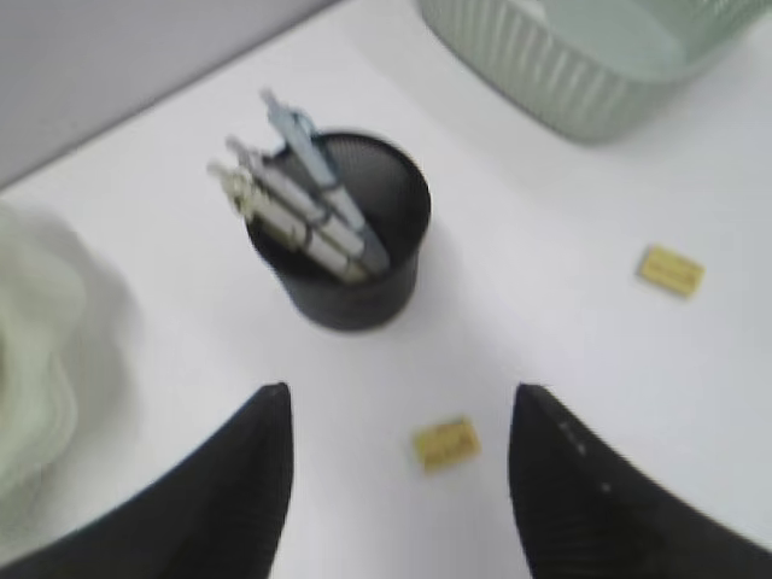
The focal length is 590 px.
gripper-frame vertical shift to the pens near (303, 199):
up by 0.4 inches
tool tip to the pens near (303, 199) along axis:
5.9 inches
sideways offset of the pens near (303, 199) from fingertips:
left by 1.5 inches
